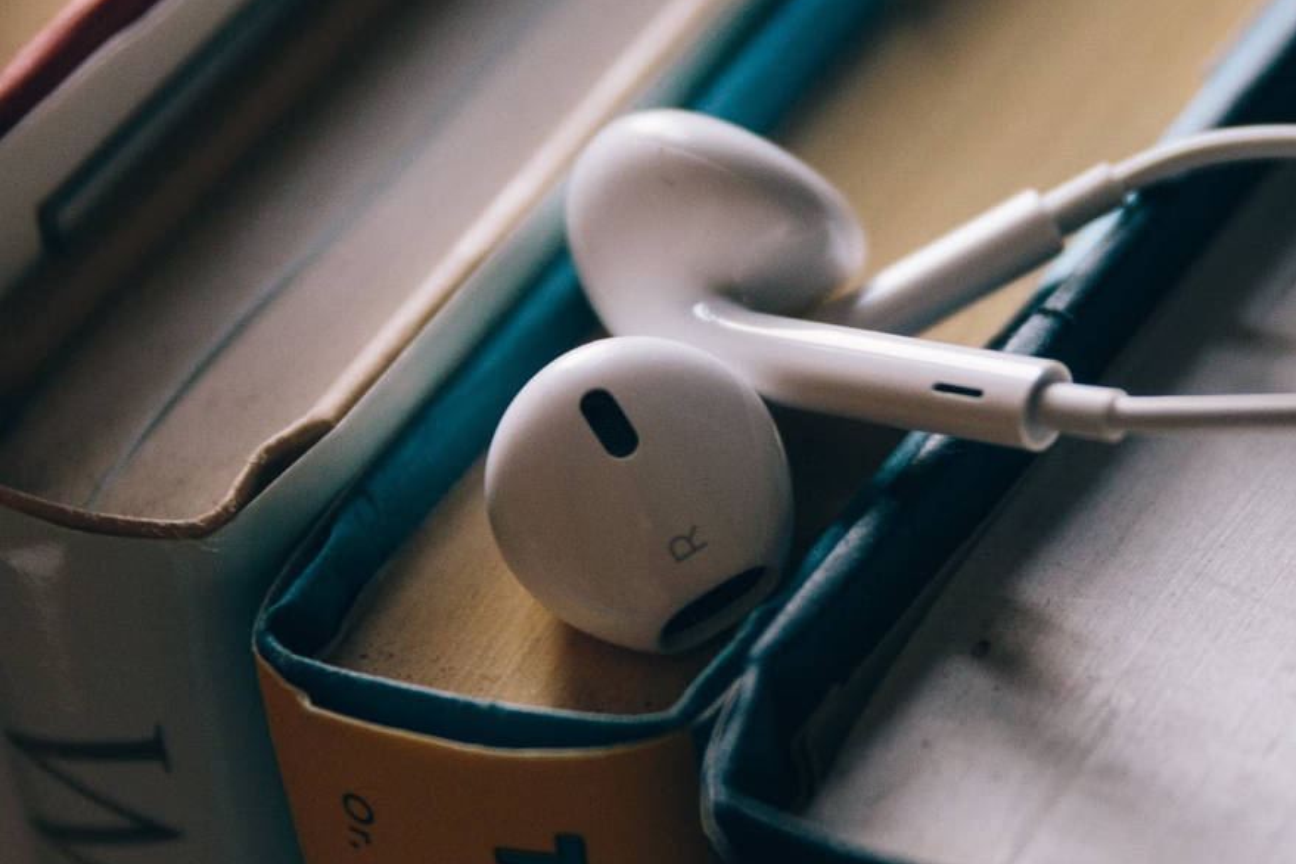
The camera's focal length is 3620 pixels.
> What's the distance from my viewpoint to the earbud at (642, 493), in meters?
0.199 m
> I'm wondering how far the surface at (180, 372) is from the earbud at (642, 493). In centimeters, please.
4.2 cm
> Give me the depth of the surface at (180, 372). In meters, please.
0.227 m
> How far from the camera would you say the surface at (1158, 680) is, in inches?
7.9 in
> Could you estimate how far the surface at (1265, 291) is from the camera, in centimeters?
22.7 cm
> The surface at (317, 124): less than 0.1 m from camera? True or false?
false
